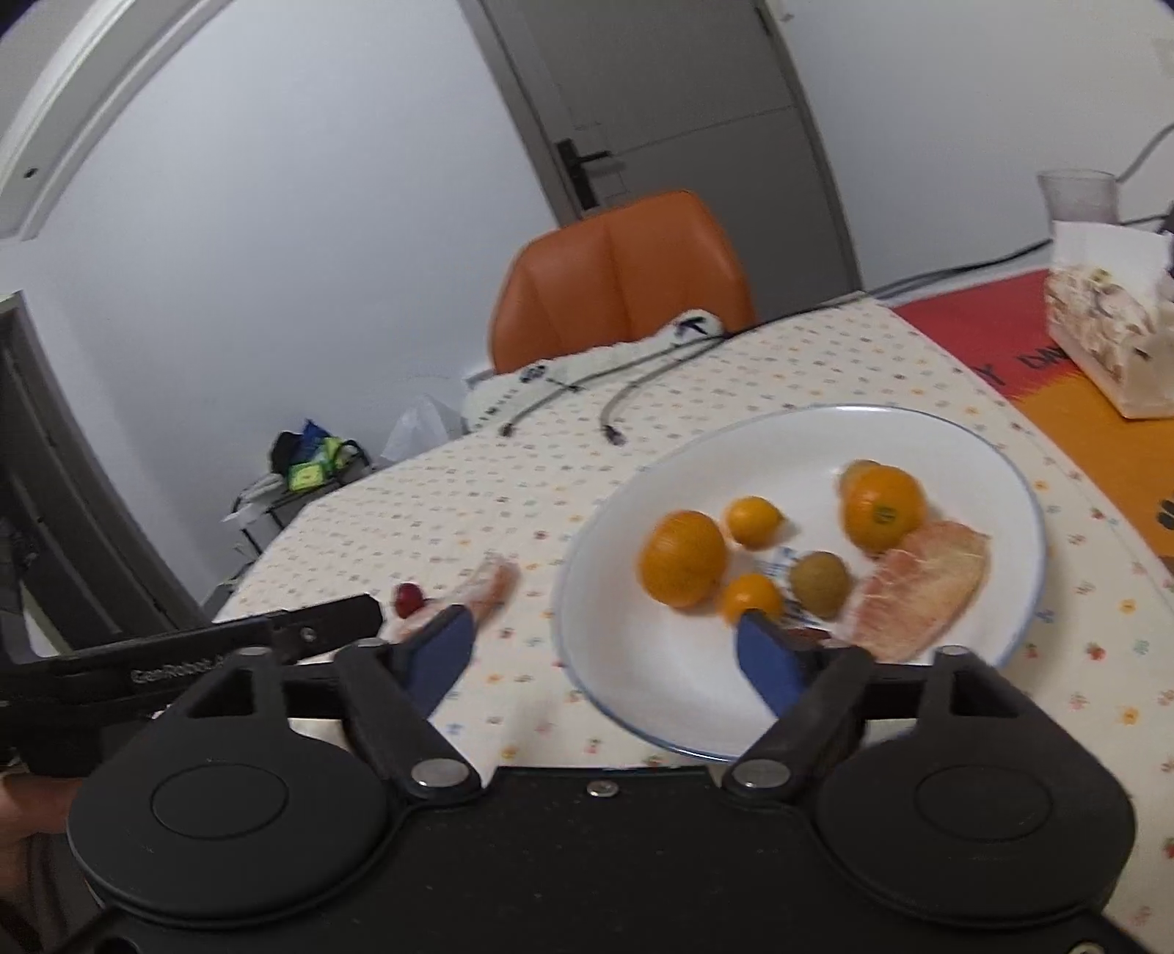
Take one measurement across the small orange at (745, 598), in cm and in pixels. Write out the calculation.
Real size ≈ 2.3 cm
Edges: (722, 602), (780, 593)
Size in pixels = √((780 - 722)² + (602 - 593)²) = 59 px
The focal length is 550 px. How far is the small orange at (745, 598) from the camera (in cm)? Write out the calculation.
Distance = focal length · real size / size in pixels = 550 · 2.3 / 59 = 21.4 cm
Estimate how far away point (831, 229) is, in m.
1.54
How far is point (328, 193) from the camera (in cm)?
149.1
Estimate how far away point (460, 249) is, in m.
1.62
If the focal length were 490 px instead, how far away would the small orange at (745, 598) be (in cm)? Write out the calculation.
Distance = focal length · real size / size in pixels = 490 · 2.3 / 59 = 19.1 cm
